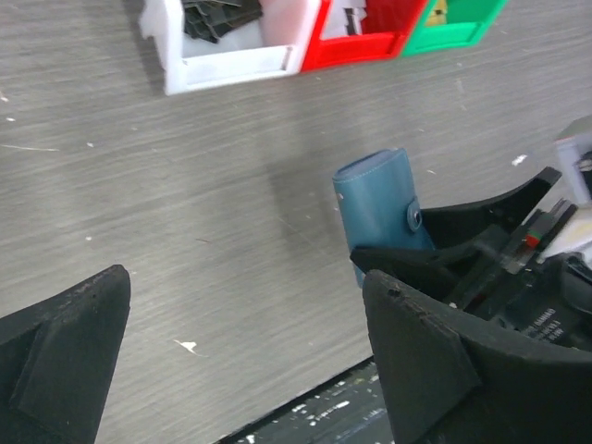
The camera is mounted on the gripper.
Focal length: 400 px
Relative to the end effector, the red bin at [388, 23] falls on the right.
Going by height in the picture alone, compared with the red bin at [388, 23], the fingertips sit lower.
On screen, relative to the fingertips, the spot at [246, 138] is higher.
